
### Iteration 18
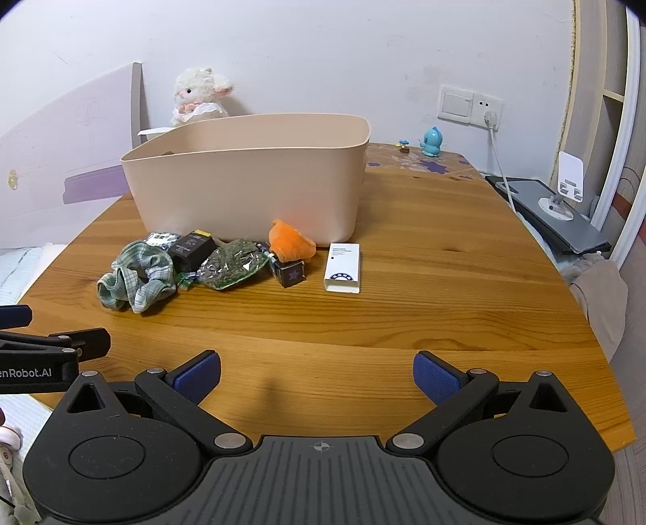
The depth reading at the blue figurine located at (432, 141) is 61 cm.

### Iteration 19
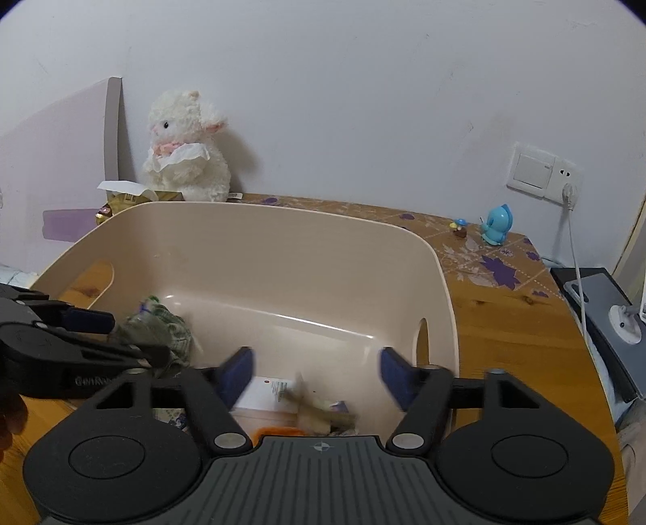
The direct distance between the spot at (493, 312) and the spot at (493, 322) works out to 2 cm.
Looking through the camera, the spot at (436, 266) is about 19 cm away.
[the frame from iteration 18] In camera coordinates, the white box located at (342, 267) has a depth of 29 cm.
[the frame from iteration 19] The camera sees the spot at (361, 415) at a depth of 23 cm.
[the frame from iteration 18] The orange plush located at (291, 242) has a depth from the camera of 27 cm.
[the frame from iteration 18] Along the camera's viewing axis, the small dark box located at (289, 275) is 29 cm out.
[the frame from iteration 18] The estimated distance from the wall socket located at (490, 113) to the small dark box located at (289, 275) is 71 cm.
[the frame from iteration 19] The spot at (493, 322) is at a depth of 32 cm.
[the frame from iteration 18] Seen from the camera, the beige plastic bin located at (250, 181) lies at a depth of 28 cm.
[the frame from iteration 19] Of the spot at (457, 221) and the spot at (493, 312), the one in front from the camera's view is the spot at (493, 312).
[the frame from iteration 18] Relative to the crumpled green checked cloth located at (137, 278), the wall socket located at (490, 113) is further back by 34 cm.
